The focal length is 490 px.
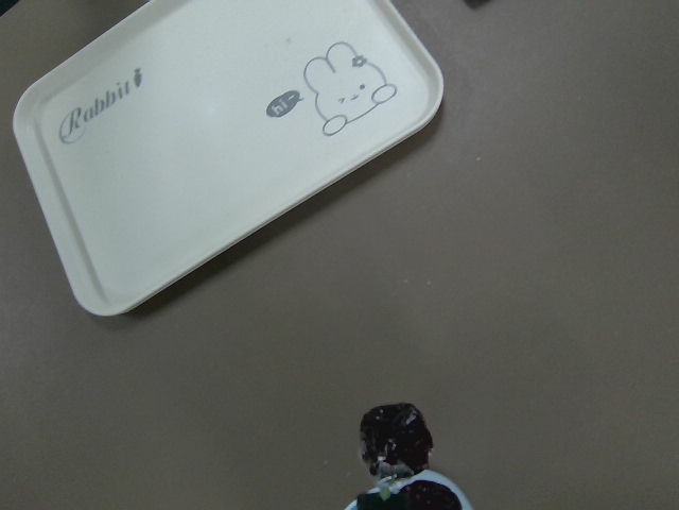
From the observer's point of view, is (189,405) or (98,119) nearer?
(189,405)

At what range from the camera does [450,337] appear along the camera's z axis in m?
0.303

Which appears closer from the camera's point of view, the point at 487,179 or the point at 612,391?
the point at 612,391

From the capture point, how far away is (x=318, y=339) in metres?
0.322

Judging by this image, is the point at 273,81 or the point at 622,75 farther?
the point at 273,81

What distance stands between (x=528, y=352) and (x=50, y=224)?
1.187ft

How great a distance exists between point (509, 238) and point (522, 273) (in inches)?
0.91

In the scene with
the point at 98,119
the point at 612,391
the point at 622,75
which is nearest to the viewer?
the point at 612,391

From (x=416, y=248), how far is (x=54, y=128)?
0.316 m

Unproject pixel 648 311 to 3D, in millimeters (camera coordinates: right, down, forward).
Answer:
(177, 34, 281)

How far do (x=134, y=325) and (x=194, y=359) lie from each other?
0.055m

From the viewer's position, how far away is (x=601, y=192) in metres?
0.300

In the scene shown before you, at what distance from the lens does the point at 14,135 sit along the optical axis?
16.42 inches

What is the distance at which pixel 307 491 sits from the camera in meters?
0.304

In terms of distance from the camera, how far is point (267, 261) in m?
0.341

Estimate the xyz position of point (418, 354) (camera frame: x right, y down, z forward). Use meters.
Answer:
(0.048, 0.063, 0.305)

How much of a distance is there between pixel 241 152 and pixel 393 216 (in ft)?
0.406

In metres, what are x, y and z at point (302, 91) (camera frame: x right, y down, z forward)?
(-0.028, -0.118, 0.360)

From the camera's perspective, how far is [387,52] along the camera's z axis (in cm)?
35.0

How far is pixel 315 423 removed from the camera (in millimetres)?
311

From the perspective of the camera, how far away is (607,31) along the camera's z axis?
319 mm

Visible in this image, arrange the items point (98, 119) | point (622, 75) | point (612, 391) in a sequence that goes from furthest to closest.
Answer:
1. point (98, 119)
2. point (622, 75)
3. point (612, 391)
